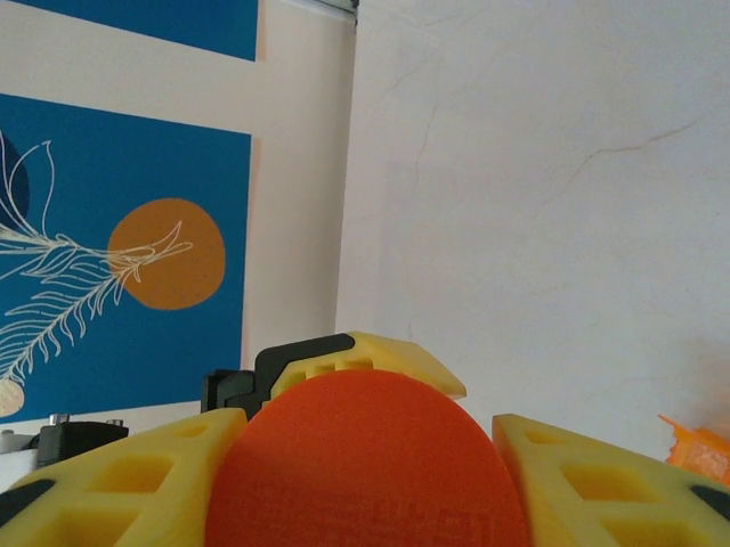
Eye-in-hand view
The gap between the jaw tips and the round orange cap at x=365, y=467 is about 2.4 centimetres.
